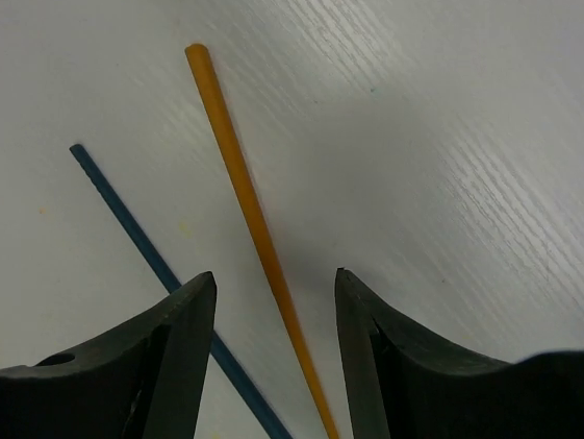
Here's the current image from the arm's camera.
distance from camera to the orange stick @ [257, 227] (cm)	17
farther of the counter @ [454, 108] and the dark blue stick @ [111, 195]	dark blue stick
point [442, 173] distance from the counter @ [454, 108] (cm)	2
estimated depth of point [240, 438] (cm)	20
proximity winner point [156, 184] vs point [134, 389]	point [134, 389]
